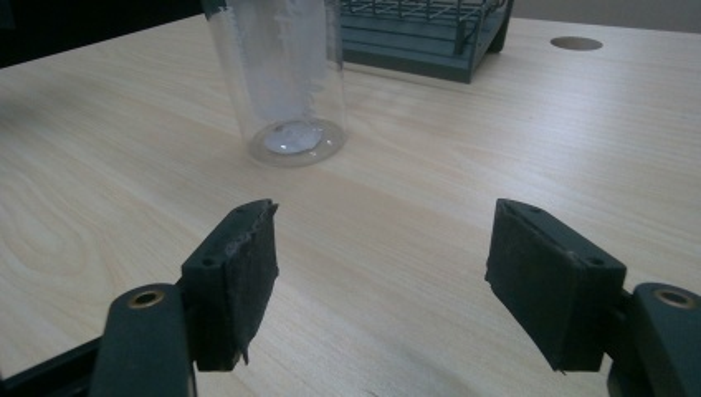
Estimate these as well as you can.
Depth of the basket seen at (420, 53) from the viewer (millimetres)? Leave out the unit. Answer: 335
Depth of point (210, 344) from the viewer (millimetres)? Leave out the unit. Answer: 69
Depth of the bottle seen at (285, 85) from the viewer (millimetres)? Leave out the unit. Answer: 202
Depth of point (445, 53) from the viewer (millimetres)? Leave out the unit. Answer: 326
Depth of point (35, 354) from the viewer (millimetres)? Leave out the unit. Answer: 139
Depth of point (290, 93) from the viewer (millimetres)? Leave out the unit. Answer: 205
